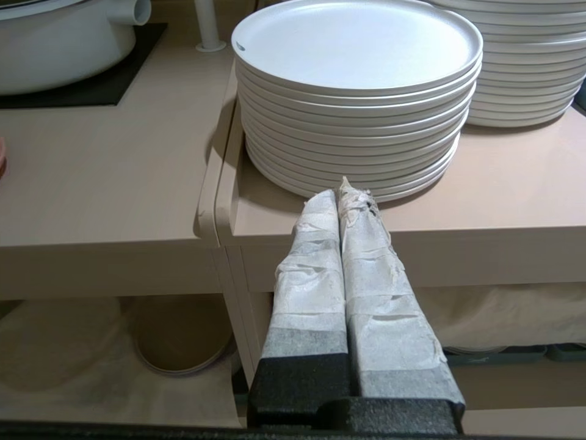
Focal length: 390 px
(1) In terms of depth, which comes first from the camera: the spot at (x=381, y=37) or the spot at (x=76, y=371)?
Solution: The spot at (x=381, y=37).
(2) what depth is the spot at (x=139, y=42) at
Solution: 71.5 cm.
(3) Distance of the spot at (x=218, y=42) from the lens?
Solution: 69.6 cm.
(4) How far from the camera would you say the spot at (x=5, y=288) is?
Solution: 41.8 cm.
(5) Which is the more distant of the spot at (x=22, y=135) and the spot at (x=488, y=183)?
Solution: The spot at (x=22, y=135).
